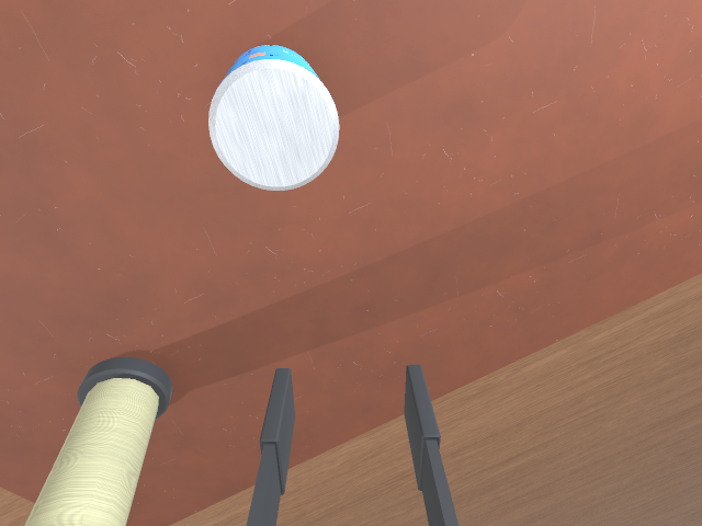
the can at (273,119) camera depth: 23.0 centimeters
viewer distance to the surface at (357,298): 44.4 centimeters
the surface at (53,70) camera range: 29.2 centimeters
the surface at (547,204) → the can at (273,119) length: 31.2 centimeters
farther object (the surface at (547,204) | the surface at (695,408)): the surface at (695,408)
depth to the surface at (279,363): 47.5 centimeters
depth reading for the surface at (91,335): 41.3 centimeters
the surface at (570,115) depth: 37.6 centimeters
